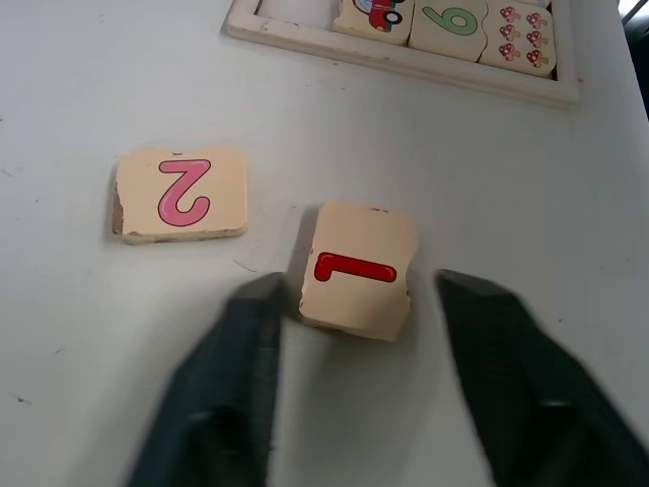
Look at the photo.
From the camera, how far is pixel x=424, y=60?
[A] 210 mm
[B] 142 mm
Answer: [B] 142 mm
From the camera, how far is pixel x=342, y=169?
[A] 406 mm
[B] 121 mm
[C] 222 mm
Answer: [B] 121 mm
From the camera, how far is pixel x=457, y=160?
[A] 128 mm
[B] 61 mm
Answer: [A] 128 mm
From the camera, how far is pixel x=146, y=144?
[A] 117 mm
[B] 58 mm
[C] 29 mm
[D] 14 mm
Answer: [A] 117 mm
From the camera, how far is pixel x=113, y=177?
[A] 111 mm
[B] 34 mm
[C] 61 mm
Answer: [A] 111 mm
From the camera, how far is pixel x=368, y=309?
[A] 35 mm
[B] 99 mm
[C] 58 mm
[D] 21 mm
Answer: [B] 99 mm
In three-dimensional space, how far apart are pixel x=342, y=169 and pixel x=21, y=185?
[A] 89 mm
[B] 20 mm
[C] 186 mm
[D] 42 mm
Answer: [A] 89 mm
